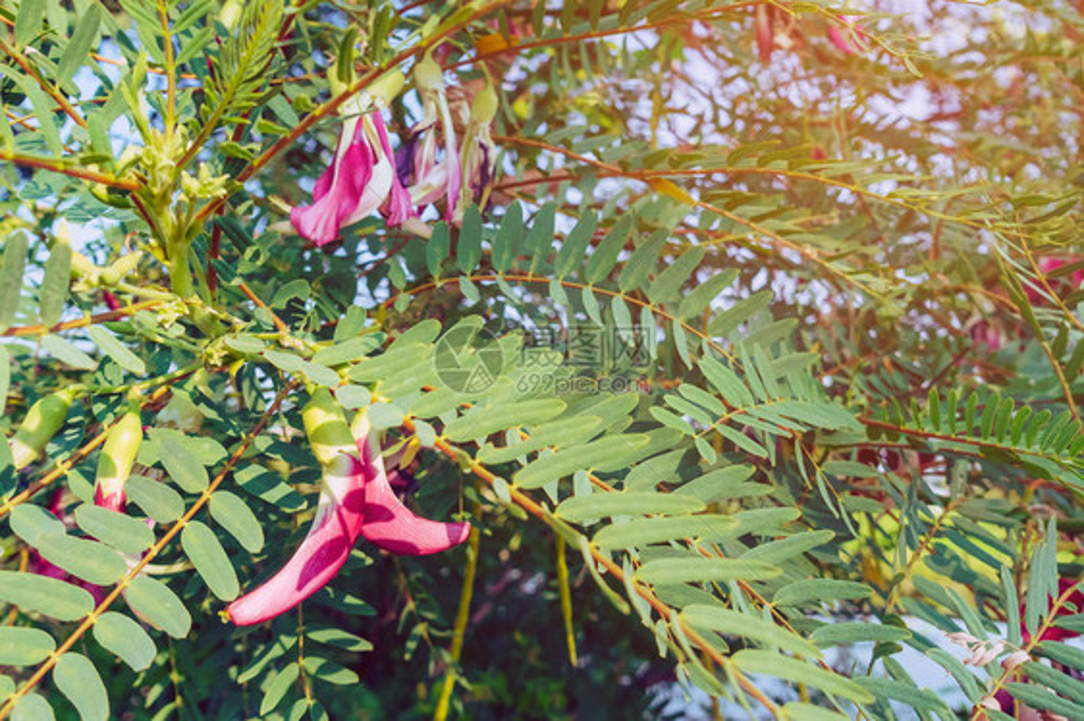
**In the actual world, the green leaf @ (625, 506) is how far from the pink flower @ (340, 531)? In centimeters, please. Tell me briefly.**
Around 8.9 cm.

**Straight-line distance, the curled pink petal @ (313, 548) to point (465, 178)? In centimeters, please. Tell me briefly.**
Roughly 15.8 cm.

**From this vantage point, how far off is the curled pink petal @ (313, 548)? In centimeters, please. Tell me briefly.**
28.8 cm or so.

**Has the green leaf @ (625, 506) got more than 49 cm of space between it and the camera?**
No.

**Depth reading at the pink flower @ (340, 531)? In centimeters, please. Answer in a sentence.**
The pink flower @ (340, 531) sits about 29.1 cm away.

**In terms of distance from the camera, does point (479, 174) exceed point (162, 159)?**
Yes.

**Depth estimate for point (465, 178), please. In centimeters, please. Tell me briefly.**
Somewhere near 38.0 cm.

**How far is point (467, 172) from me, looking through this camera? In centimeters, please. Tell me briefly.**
Roughly 38.0 cm from the viewpoint.

